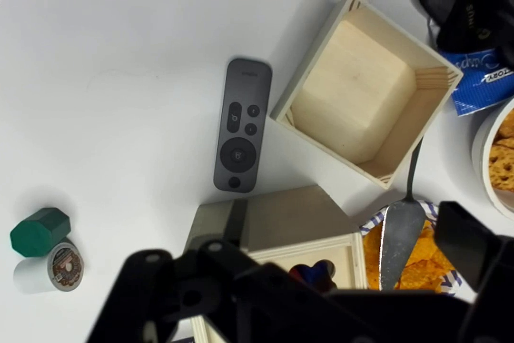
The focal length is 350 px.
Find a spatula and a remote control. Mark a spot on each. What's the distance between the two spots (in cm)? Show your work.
Spatula: at (401, 228), depth: about 38.2 cm
Remote control: at (244, 126), depth: about 37.1 cm
Gap in the image plane: about 20.4 cm
Depth gap = 38.2 - 37.1 = 1.1 cm
Straight-line distance = sqrt(gap in the image plane^2 + depth gap^2) = sqrt(20.4^2 + 1.1^2) = 20.4 cm
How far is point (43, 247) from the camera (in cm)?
33.7
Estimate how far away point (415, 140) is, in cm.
34.2
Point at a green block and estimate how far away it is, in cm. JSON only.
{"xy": [38, 233], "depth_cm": 33.5}
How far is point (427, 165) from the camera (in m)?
0.41
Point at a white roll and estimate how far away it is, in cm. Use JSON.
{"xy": [45, 274], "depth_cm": 33.8}
